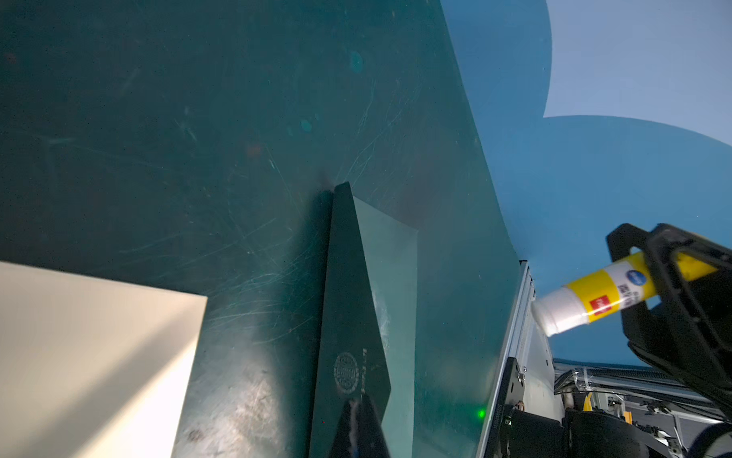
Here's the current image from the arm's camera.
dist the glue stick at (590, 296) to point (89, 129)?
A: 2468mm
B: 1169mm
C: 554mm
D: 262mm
D
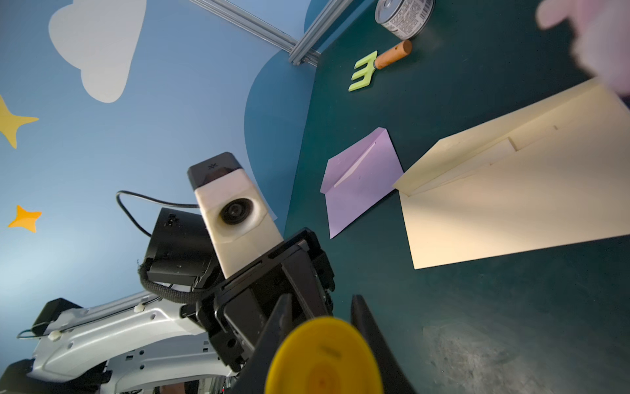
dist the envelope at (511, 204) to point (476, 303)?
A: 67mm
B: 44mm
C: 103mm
C
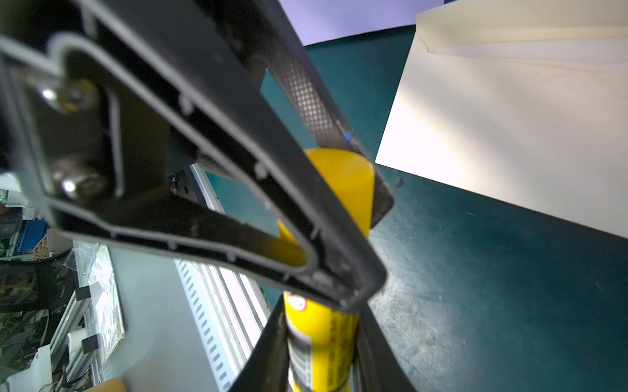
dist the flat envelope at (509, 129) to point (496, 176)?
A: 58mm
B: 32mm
B
